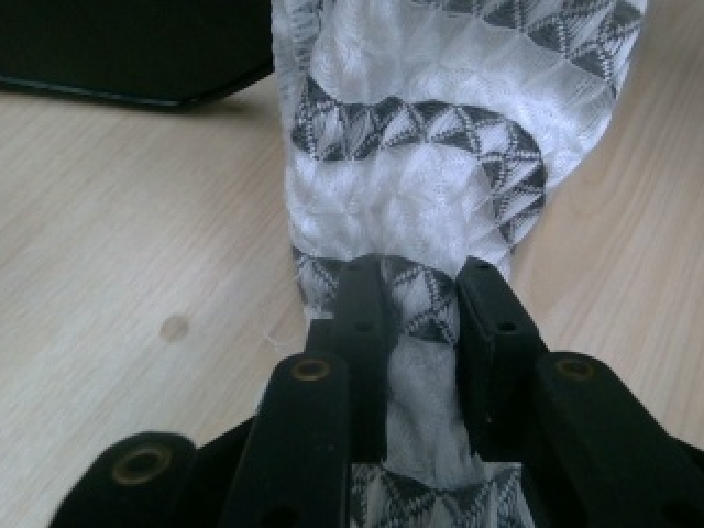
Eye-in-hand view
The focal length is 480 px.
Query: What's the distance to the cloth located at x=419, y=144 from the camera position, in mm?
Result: 92 millimetres
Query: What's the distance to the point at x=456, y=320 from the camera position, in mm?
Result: 87 millimetres
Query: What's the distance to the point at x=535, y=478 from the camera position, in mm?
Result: 72 millimetres
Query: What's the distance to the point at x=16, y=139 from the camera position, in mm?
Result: 120 millimetres
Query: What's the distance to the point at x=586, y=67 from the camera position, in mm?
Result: 93 millimetres
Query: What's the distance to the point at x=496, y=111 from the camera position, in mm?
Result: 94 millimetres
